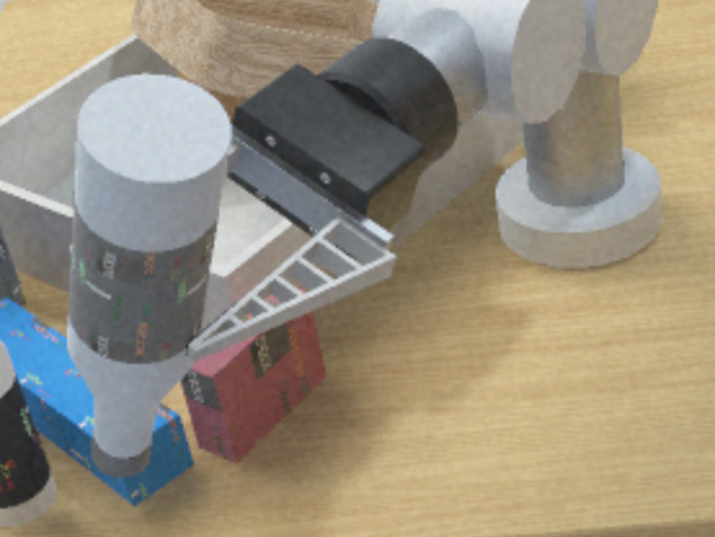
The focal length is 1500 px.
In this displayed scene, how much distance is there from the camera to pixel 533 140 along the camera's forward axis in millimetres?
959

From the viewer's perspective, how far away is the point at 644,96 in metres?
1.136

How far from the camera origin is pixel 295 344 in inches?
35.06

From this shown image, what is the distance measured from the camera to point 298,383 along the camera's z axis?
2.962ft

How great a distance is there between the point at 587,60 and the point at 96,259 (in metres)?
0.388

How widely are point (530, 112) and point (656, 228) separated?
212mm

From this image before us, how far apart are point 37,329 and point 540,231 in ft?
1.065

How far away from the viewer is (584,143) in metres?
0.945

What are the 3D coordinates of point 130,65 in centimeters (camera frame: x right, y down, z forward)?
(-18.1, -16.2, 118.8)

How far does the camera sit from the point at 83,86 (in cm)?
115.6

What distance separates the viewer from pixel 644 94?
1.139m

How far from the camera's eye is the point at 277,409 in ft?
2.927

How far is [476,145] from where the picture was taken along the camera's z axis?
1067mm

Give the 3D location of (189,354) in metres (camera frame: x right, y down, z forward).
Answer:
(-0.074, 0.038, 0.659)

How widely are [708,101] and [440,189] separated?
0.216m

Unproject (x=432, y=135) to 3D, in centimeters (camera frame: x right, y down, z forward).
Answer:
(3.6, -6.6, 75.4)

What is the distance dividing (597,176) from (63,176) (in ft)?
1.413
